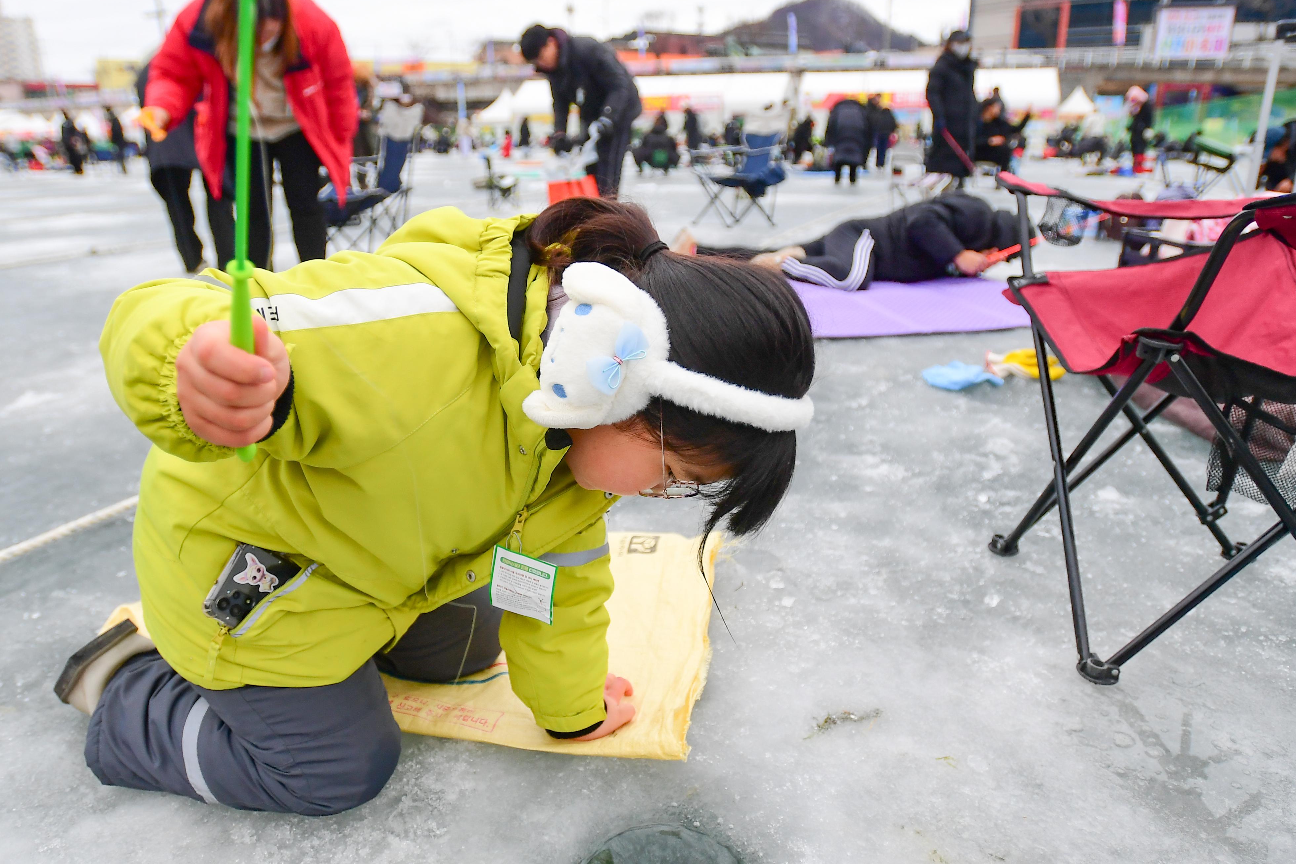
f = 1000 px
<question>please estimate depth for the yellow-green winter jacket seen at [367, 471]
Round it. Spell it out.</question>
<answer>Three feet.</answer>
